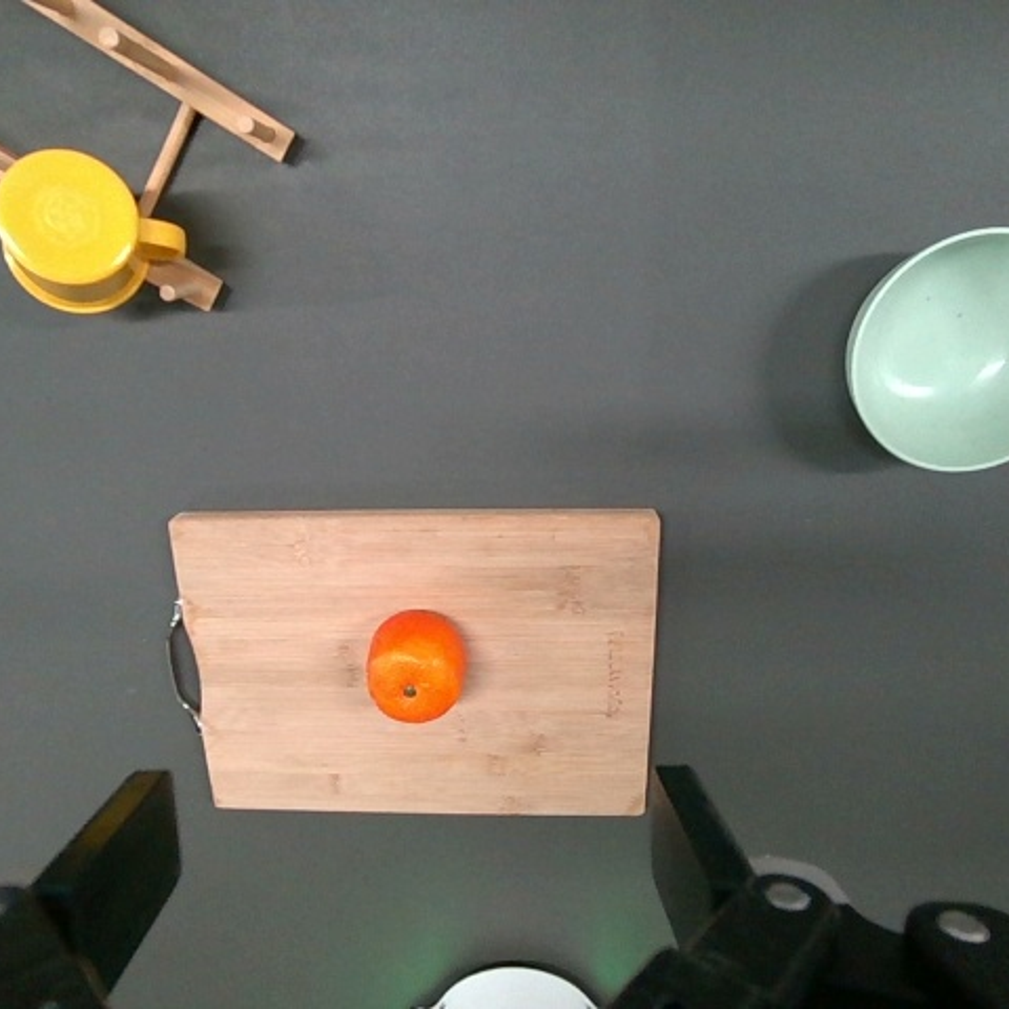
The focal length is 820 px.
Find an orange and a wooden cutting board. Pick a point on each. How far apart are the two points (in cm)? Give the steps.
Orange: pixel (417, 652), depth ≈ 51.9 cm
Wooden cutting board: pixel (549, 593), depth ≈ 55.3 cm
Offset across the image ≈ 9.4 cm
Depth offset = 55.3 − 51.9 = 3.4 cm
Distance = √(offset across the image² + depth offset²) = √(9.4² + 3.4²) = 10.0 cm
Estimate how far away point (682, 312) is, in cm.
50.2
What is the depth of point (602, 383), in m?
0.518
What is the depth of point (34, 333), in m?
0.529
